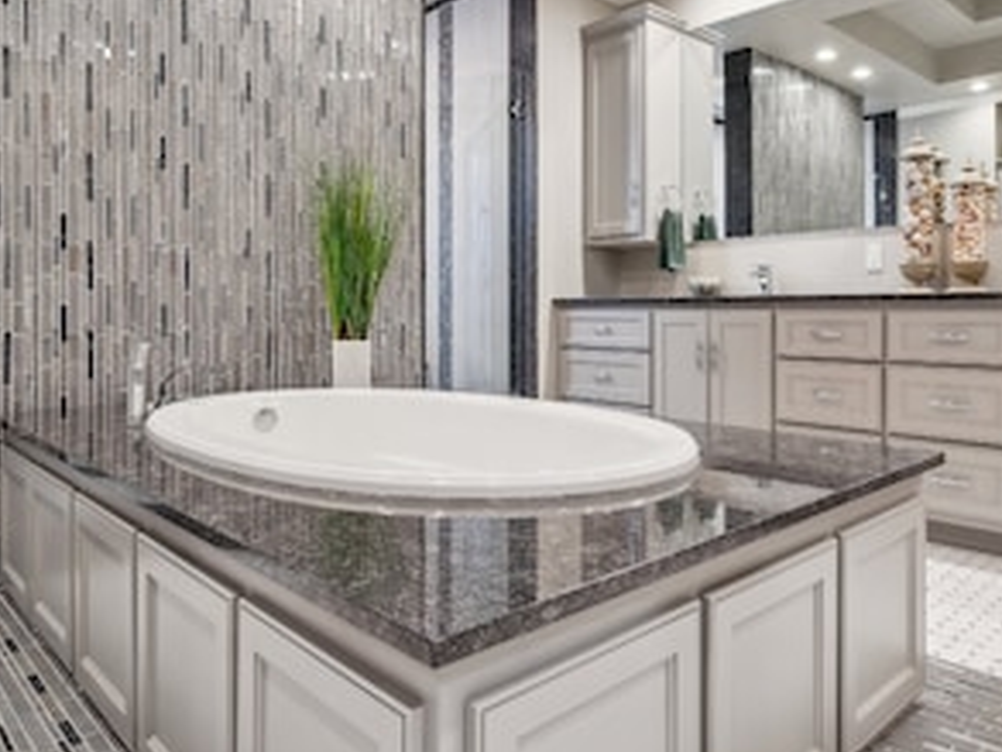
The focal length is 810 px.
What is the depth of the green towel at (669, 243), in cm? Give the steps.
Edges: (669, 208), (671, 271)
Actual size ≈ 29.3 cm
Apparent size = √((671 − 669)² + (271 − 208)²) = 63 px
Depth = focal length × actual size / apparent size = 810 × 29.3 / 63 = 376.7 cm
